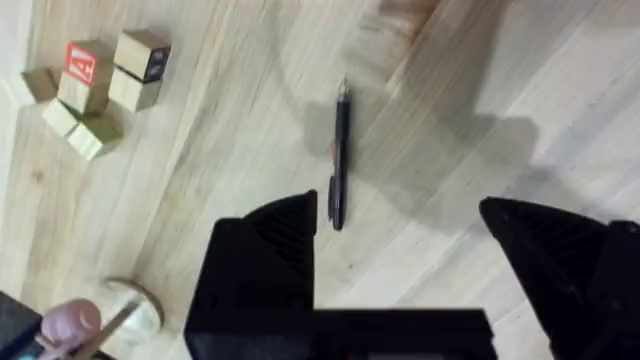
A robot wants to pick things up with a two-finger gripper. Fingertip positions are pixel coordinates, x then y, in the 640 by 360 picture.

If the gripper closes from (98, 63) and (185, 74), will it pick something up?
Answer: No

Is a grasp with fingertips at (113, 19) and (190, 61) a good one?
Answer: Yes

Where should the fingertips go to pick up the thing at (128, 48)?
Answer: [[136, 23], [152, 114]]

